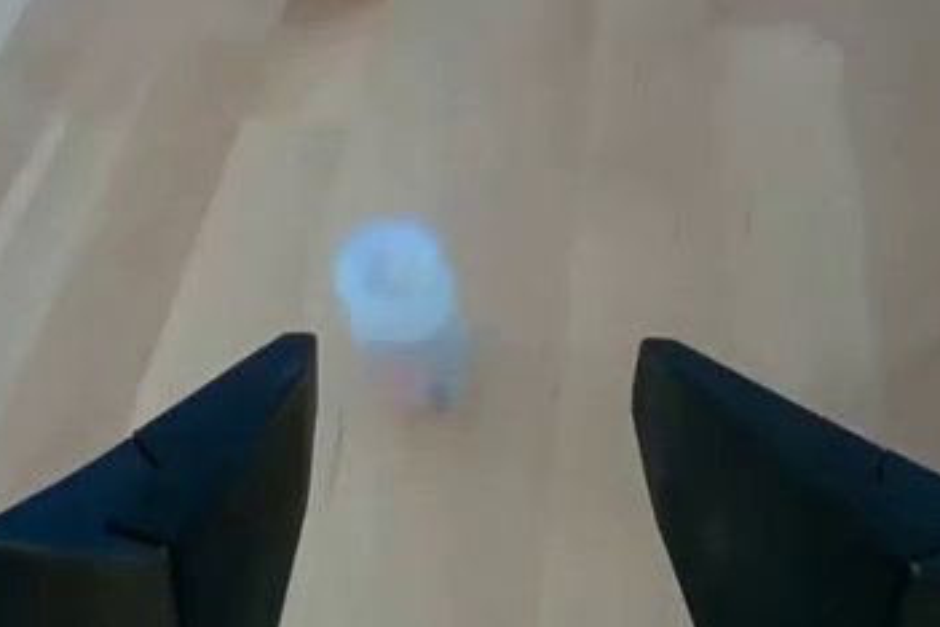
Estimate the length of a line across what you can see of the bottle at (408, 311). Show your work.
Real size ≈ 3.2 cm
Edge pixels: (352, 330), (456, 296)
Apparent size = √((456 − 352)² + (330 − 296)²) = 109 px
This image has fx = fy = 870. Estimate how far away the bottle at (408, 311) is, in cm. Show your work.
Depth = focal length × real size / apparent size = 870 × 3.2 / 109 = 25.5 cm
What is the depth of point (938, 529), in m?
0.060
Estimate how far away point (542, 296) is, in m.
0.295
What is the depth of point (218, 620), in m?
0.065
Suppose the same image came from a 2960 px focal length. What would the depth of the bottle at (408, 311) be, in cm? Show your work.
Depth = focal length × real size / apparent size = 2960 × 3.2 / 109 = 86.9 cm
